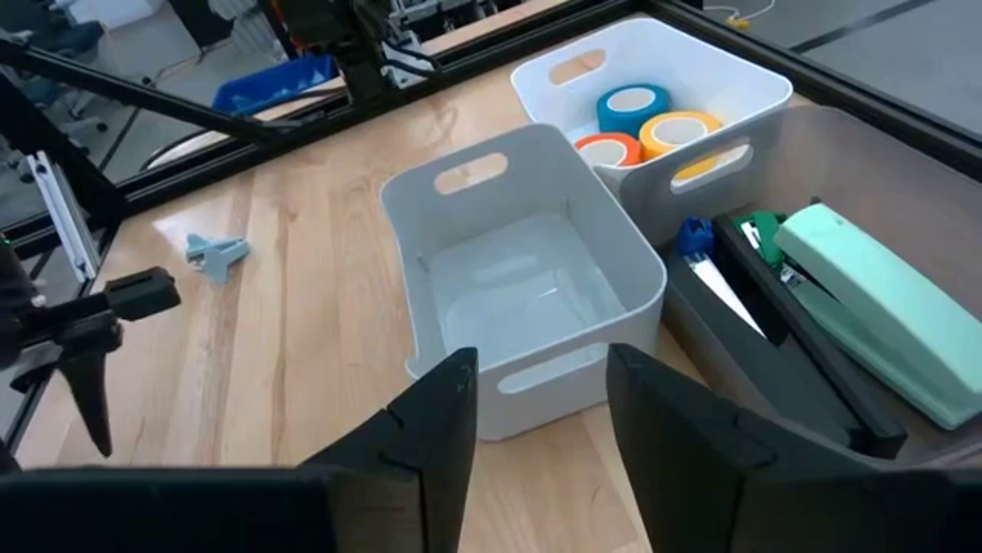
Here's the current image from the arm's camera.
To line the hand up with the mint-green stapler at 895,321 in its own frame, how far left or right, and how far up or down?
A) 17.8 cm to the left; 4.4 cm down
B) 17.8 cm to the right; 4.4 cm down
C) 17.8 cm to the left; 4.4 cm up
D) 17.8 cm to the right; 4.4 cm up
B) 17.8 cm to the right; 4.4 cm down
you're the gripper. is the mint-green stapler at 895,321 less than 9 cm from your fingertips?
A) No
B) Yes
A) No
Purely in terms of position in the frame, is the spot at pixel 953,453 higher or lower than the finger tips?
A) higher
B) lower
B) lower
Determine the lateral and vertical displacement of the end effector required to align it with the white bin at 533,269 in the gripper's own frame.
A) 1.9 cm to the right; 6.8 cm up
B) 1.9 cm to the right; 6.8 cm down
B) 1.9 cm to the right; 6.8 cm down
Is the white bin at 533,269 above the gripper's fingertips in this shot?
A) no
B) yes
B) yes
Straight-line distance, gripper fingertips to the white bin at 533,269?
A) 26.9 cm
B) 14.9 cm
A) 26.9 cm
